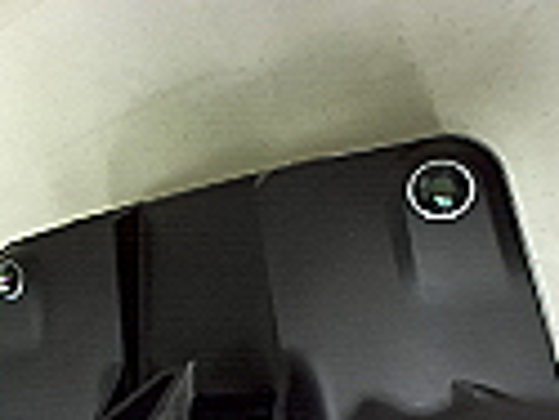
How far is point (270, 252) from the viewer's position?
0.405 meters

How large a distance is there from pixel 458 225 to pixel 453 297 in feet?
0.203

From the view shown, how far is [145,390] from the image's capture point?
0.132 m

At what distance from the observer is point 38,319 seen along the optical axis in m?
0.503

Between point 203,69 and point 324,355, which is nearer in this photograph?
point 324,355

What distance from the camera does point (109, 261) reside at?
47.7 cm

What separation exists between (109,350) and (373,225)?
0.330m

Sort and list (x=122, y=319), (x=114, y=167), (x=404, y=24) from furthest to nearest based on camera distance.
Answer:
1. (x=114, y=167)
2. (x=404, y=24)
3. (x=122, y=319)

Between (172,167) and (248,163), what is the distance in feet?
0.508

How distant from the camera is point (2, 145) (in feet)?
2.934

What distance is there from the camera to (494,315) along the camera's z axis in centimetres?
34.8

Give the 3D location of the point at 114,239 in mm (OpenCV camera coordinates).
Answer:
(-201, 35, 480)

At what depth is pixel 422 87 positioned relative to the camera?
0.640 meters

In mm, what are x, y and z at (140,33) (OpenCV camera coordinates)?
(-276, -353, 789)

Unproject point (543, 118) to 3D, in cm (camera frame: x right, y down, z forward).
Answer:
(37.1, -13.0, 58.9)

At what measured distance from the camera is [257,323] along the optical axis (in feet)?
1.409

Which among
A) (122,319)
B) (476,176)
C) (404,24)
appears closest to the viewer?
(476,176)

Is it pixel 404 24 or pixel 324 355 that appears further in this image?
pixel 404 24

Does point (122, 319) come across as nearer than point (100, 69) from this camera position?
Yes

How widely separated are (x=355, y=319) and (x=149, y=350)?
256 millimetres

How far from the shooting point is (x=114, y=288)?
1.540 feet

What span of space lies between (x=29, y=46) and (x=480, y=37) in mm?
903

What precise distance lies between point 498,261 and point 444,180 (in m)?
0.081
